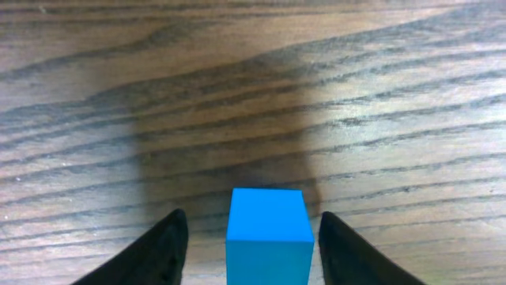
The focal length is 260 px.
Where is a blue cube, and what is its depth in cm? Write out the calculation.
Location: (269, 233)
Opposite edges: (226, 236), (313, 236)
Apparent span = 313 - 226 = 87 px
True span: about 2.5 cm
Depth = focal length * true span / apparent span = 260 * 2.5 / 87 = 7.5 cm
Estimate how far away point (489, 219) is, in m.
0.102
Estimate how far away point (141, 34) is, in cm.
7.6
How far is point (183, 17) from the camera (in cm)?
7.4
